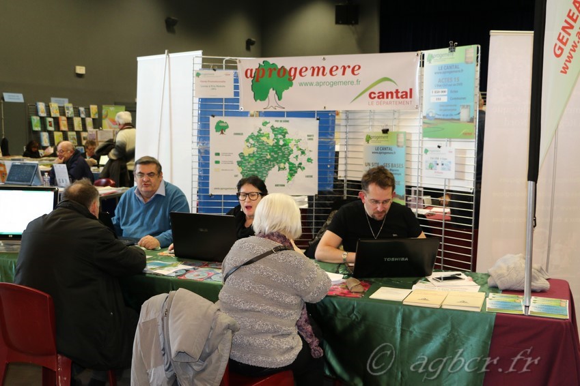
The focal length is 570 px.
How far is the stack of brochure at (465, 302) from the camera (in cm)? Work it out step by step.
Opposite edges: (443, 300), (483, 302)
Physical size ≈ 17.0 cm
Apparent size = √((483 − 443)² + (302 − 300)²) = 40 px
Distance from the camera = focal length × physical size ÷ apparent size = 570 × 17.0 ÷ 40 = 242.2 cm
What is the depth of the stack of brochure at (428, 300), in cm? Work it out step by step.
Opposite edges: (402, 303), (447, 292)
Physical size ≈ 20.2 cm
Apparent size = √((447 − 402)² + (303 − 292)²) = 46 px
Distance from the camera = focal length × physical size ÷ apparent size = 570 × 20.2 ÷ 46 = 250.3 cm
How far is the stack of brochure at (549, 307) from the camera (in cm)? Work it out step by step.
Opposite edges: (529, 306), (568, 309)
Physical size ≈ 16.0 cm
Apparent size = √((568 − 529)² + (309 − 306)²) = 39 px
Distance from the camera = focal length × physical size ÷ apparent size = 570 × 16.0 ÷ 39 = 233.8 cm
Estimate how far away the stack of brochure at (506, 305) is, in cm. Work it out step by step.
Opposite edges: (485, 302), (523, 305)
Physical size ≈ 15.6 cm
Apparent size = √((523 − 485)² + (305 − 302)²) = 38 px
Distance from the camera = focal length × physical size ÷ apparent size = 570 × 15.6 ÷ 38 = 234.0 cm
